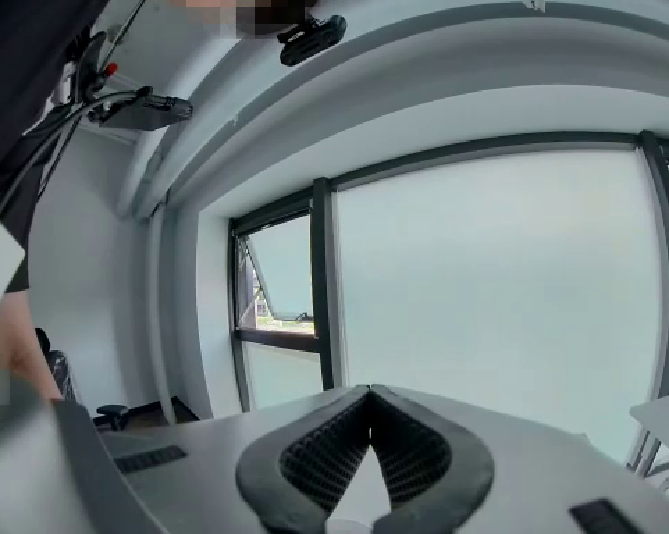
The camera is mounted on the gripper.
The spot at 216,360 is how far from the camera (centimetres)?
About 139.3 centimetres.
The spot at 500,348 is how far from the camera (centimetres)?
About 65.0 centimetres.
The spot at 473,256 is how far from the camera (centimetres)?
About 73.6 centimetres.
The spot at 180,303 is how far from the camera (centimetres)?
About 158.2 centimetres.
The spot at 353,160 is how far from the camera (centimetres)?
About 90.6 centimetres.
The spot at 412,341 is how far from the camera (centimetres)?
About 86.3 centimetres.
